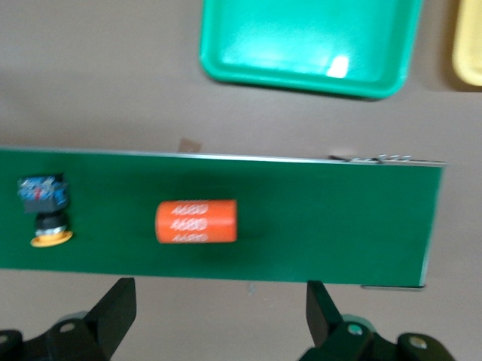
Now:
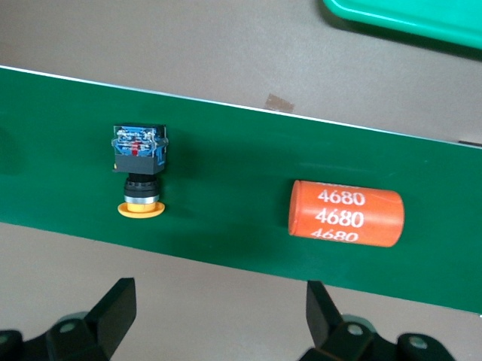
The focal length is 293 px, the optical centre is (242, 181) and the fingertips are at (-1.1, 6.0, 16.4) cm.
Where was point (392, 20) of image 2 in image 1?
[256, 78]
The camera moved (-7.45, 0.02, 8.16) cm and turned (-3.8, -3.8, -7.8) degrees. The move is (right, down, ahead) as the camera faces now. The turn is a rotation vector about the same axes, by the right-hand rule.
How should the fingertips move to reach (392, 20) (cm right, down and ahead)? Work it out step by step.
Match in image 1: (256, 78)
Lens distortion: small
With the camera's turn undone = (256, 78) rotated by (3.8, 3.8, 7.8) degrees = (292, 59)
Shift in x = 292 − 392 = -100 px
Pixels from centre = 292 − 242 = 50 px
Depth = (focal length × move right − pixels from centre × move ahead) ÷ shift = (293 × (-7.45) − 50 × 8.16) ÷ (-100) = (-2182.85 − 408) ÷ (-100) = -2590.85 ÷ (-100) = 25.9 cm
Right of the camera ≈ 13.4 cm
Down from the camera ≈ -14.5 cm
From the fingertips = (right, down, depth) − fingertips = (13.4, -14.5, 25.9) − (-1.1, 6.0, 16.4) = (14.5, -20.5, 9.5) cm
Is that point where the fingertips would close? no
